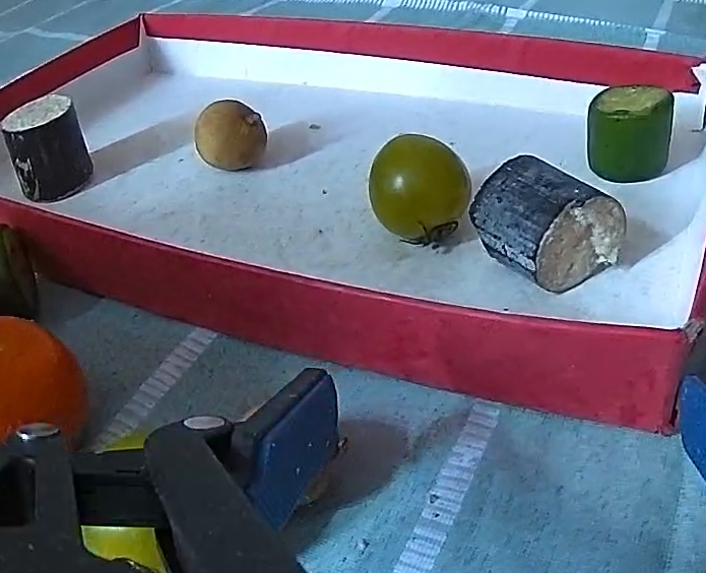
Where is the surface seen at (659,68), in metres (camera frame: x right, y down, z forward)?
(0.132, -0.095, 0.302)

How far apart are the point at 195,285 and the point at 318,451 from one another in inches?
4.11

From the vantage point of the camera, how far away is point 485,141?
314 millimetres

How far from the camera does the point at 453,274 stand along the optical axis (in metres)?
0.246

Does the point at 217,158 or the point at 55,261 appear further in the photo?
the point at 217,158

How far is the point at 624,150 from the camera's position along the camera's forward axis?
0.270m

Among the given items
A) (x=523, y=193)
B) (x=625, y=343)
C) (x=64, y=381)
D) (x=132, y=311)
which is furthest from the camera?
(x=132, y=311)

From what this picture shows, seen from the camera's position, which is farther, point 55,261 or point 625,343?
point 55,261

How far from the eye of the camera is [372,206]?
0.283 metres

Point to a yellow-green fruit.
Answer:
[115, 535]

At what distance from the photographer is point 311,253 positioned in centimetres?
26.3

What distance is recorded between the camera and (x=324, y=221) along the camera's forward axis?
0.912 ft

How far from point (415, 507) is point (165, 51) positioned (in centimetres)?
32.4

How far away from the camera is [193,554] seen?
71mm

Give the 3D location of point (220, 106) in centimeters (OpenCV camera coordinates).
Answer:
(-5.5, -7.2, 30.2)

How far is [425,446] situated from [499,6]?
14.64 inches

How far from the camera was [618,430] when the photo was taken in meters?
0.186

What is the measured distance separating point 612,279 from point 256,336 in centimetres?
11.2
